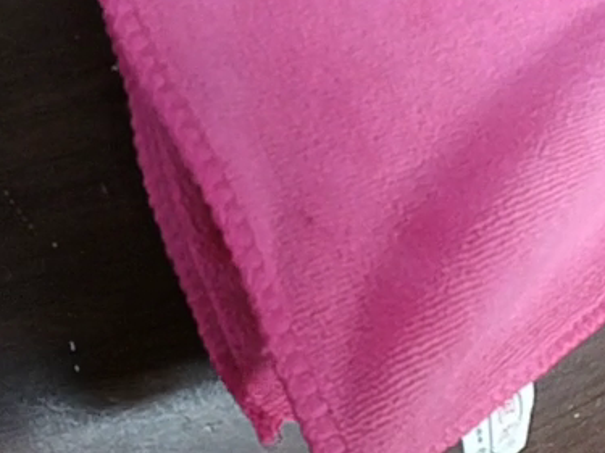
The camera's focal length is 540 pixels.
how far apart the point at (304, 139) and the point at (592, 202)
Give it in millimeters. About 86 mm.
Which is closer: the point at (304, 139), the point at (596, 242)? The point at (304, 139).
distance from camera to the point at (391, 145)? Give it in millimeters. About 120 mm.
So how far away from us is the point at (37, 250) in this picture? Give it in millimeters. About 115 mm.
